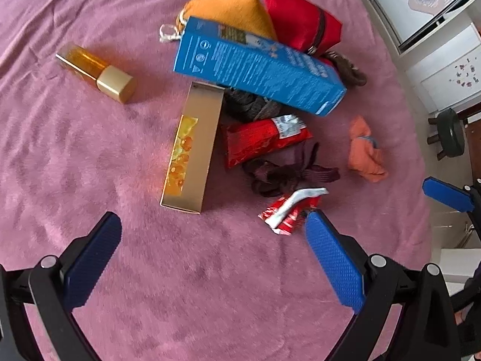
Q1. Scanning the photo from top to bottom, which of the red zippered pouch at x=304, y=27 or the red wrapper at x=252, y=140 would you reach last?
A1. the red wrapper

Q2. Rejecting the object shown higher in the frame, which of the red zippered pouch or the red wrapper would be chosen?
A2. the red wrapper

